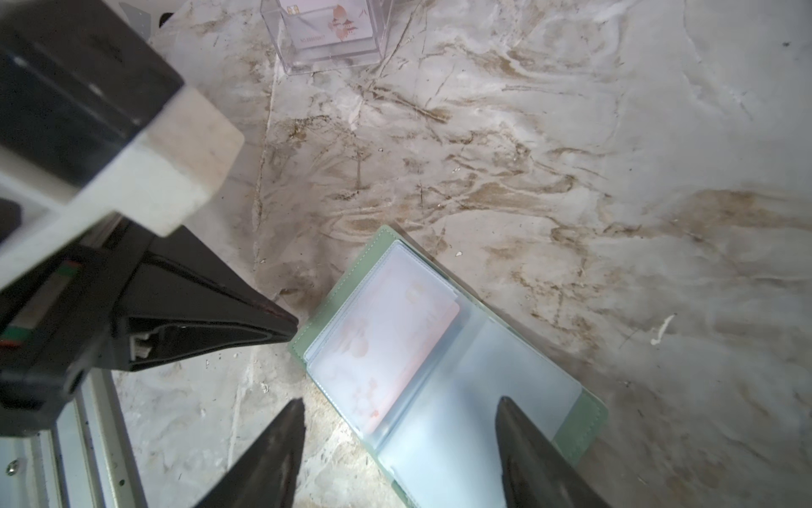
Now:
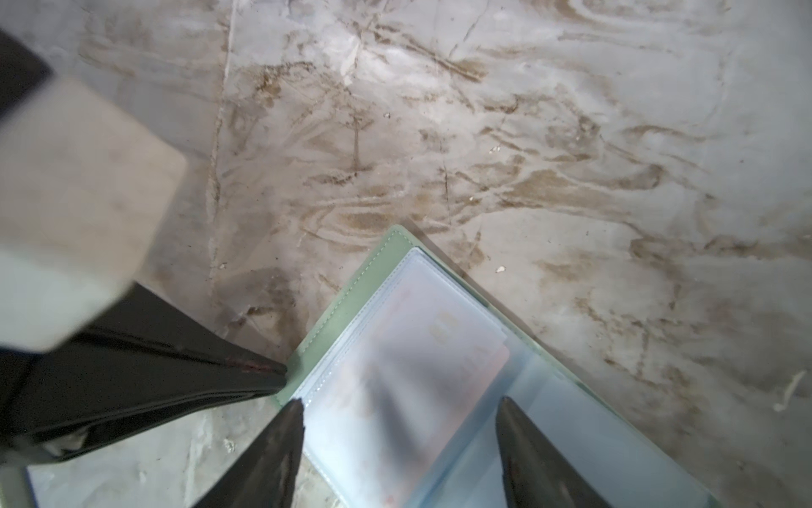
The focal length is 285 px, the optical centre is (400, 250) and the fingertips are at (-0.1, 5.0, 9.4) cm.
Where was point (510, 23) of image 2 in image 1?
[468, 81]
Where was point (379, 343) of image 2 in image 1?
[370, 306]
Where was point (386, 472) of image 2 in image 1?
[373, 394]
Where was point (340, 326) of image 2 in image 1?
[343, 297]
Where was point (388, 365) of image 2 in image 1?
[376, 321]
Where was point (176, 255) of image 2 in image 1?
[230, 255]
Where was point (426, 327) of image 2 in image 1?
[402, 293]
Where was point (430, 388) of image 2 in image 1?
[404, 334]
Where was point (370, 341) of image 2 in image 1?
[363, 305]
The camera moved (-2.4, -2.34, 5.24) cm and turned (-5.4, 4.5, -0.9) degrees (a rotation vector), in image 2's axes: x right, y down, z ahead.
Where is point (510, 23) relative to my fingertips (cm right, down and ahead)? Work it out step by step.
Match in image 1: (468, 81)
Lens distortion: small
Without the rotation = (468, 81) rotated by (5.4, -4.5, 0.9) degrees = (451, 47)
Shift in x = 451 − 510 = -59 px
Pixels from centre = 451 − 400 = 51 px
Depth = (focal length × move right − pixels from centre × move ahead) / shift = (285 × (-2.4) − 51 × 5.24) / (-59) = (-684 − 267.24) / (-59) = -951.24 / (-59) = 16.1 cm
Right of the camera ≈ 6.3 cm
Down from the camera ≈ -12.0 cm
From the fingertips = (right, down, depth) − fingertips = (6.3, -12.0, 16.1) − (-0.1, 5.0, 9.4) = (6.4, -17.0, 6.7) cm
Between the fingers? no
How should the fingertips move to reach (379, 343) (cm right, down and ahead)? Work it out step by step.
Match in image 1: (370, 306)
Lens distortion: small
Without the rotation = (370, 306) rotated by (5.4, -4.5, 0.9) degrees = (347, 278)
Shift in y = 278 − 343 = -65 px
Pixels from centre = 278 − 250 = 28 px
Depth = (focal length × move down − pixels from centre × move ahead) / shift = (285 × (-2.34) − 28 × 5.24) / (-65) = (-666.9 − 146.72) / (-65) = -813.62 / (-65) = 12.5 cm
Right of the camera ≈ -0.9 cm
Down from the camera ≈ 3.8 cm
From the fingertips = (right, down, depth) − fingertips = (-0.9, 3.8, 12.5) − (-0.1, 5.0, 9.4) = (-0.8, -1.2, 3.1) cm
Between the fingers? no
